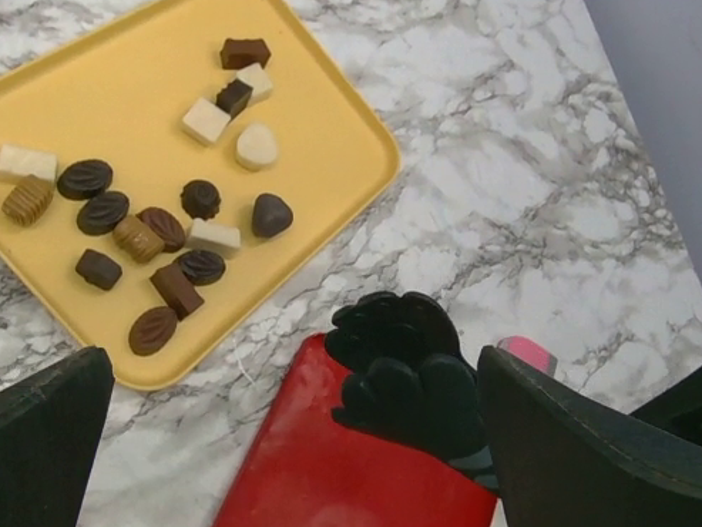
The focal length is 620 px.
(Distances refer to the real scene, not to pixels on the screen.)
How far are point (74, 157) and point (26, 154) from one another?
0.034 meters

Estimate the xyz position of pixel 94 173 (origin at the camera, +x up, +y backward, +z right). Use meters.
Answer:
(0.058, -0.392, -0.166)

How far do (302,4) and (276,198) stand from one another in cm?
20.5

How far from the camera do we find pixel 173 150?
44.1 centimetres

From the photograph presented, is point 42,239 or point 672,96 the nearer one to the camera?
point 42,239

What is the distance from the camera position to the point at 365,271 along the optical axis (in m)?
0.500

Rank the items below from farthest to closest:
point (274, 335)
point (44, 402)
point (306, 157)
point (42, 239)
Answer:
1. point (306, 157)
2. point (274, 335)
3. point (42, 239)
4. point (44, 402)

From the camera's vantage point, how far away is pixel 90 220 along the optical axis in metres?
0.384

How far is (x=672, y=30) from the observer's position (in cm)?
73.5

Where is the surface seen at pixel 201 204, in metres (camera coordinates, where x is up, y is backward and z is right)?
(0.041, -0.426, -0.104)

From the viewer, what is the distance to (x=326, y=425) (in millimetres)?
444

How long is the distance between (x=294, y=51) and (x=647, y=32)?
18.76 inches

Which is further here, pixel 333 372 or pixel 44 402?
pixel 333 372

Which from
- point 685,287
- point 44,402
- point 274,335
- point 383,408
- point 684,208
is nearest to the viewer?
point 44,402

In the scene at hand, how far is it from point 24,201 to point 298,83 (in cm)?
24.4

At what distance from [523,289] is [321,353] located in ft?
0.749

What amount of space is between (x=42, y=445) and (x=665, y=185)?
804 millimetres

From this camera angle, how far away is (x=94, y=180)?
391 millimetres

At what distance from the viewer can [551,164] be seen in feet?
2.153

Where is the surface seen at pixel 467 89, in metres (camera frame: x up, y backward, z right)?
(0.173, -0.623, 0.115)

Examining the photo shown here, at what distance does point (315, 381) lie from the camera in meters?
0.448

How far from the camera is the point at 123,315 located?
39.1cm

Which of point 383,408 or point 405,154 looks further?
point 405,154
